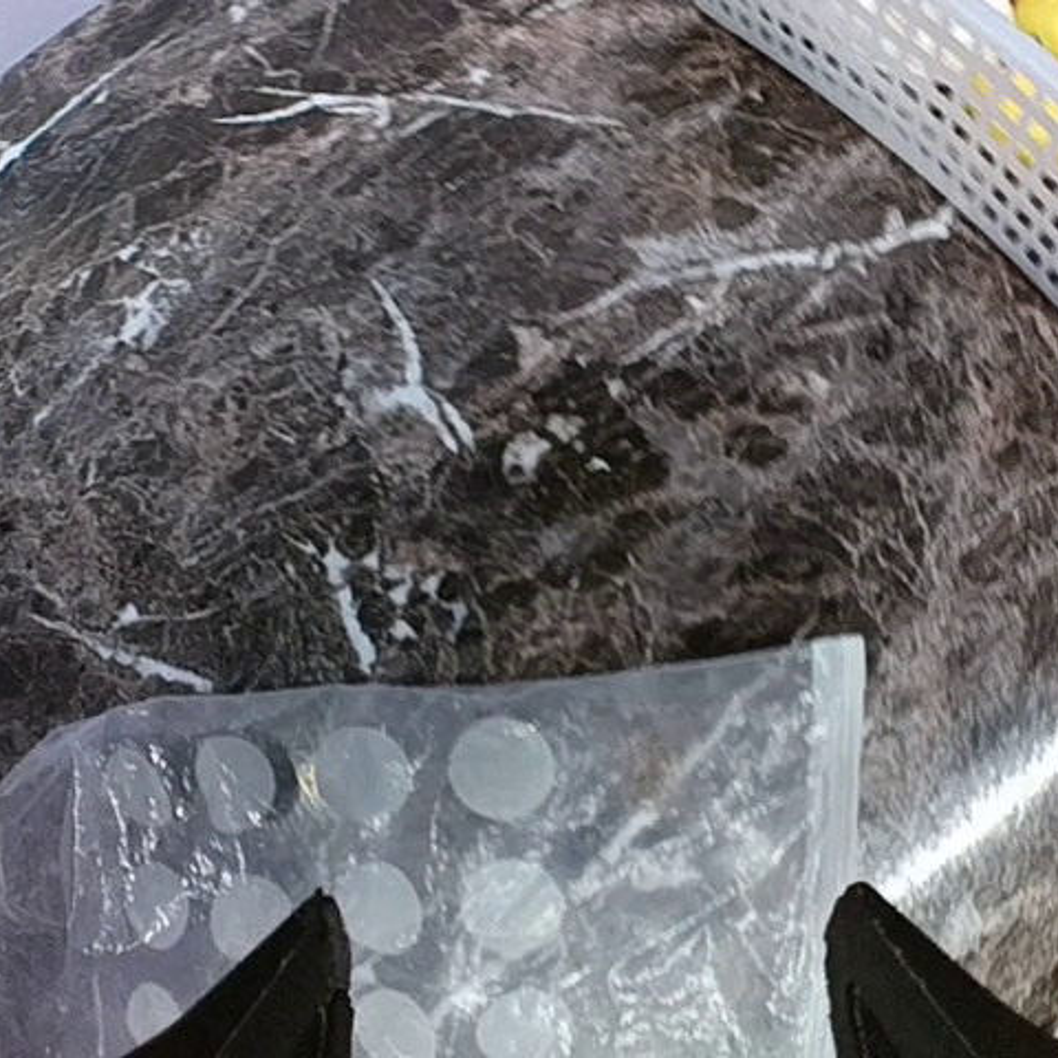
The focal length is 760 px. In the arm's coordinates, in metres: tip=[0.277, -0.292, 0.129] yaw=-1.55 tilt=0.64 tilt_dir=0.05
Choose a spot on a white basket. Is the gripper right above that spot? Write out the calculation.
White basket: at (977, 109)
Spot straight below the gripper: (599, 813)
Error right in the image ≈ 0.115 m
Error up in the image ≈ 0.187 m
Image right, in the arm's axes = (cos(yaw), sin(yaw)) = (cos(-1.55), sin(-1.55)) = (0.021, -1.000)
Image up, in the arm's axes = (-sin(yaw), cos(yaw)) = (1.000, 0.021)
Move = error right × image right + error up × image up = 0.115 × (0.021, -1.000) + 0.187 × (1.000, 0.021) = (0.189, -0.111) m
Target = tip + move = (0.277, -0.292) + (0.189, -0.111) = (0.466, -0.403) m
Distance to move = √(0.189² + (-0.111)²) = 0.219 m
Lined up (within 0.02 m)? 0.219 ≥ 0.02, so no
